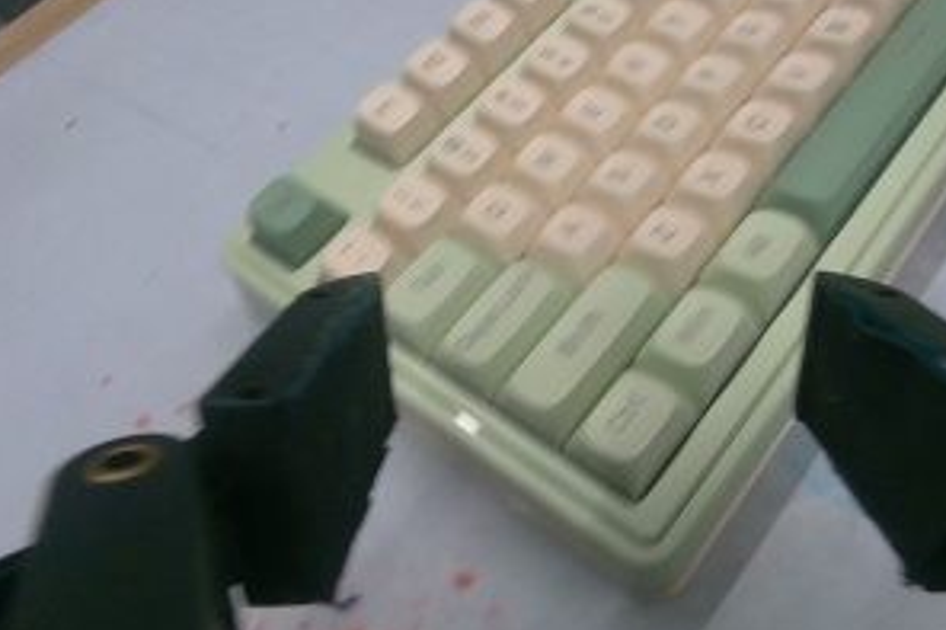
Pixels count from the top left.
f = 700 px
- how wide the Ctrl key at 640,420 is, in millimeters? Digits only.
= 21
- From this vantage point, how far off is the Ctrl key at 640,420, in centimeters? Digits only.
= 13
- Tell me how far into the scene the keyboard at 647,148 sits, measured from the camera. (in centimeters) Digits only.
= 17
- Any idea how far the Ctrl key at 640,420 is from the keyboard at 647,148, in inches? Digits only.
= 3
